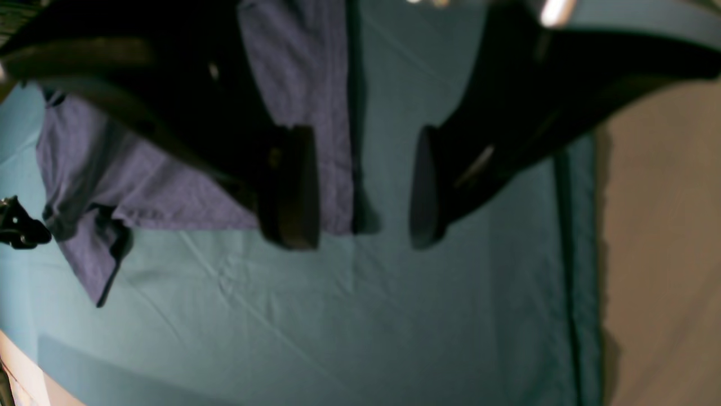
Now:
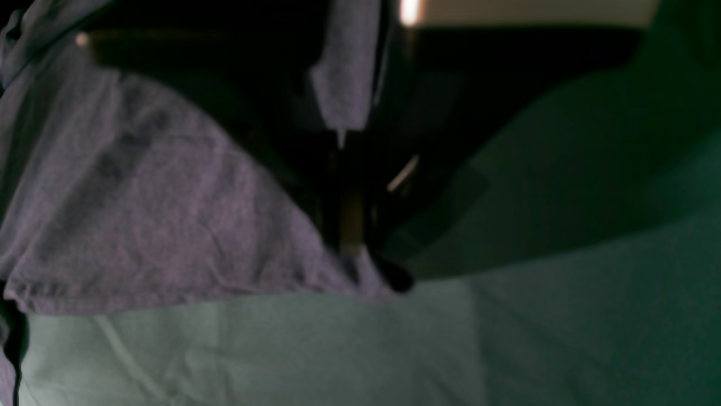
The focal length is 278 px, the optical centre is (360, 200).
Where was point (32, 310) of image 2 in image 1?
[138, 226]
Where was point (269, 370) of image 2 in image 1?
[265, 265]
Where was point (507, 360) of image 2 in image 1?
[358, 269]
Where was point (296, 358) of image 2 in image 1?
[277, 261]
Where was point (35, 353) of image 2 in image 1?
[139, 252]
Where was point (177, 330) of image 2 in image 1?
[224, 242]
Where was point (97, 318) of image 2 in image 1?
[181, 233]
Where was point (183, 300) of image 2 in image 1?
[225, 227]
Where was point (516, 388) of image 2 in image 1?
[360, 280]
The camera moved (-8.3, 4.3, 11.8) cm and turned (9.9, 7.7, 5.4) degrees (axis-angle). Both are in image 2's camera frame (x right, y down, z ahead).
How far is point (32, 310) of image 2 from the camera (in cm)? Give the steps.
In image 1: (138, 226)
Lens distortion: too large to triangulate
Depth by eye ≈ 22.0 cm
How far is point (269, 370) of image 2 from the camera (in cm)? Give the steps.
In image 1: (265, 265)
Lens distortion: too large to triangulate
Depth by eye ≈ 15.2 cm
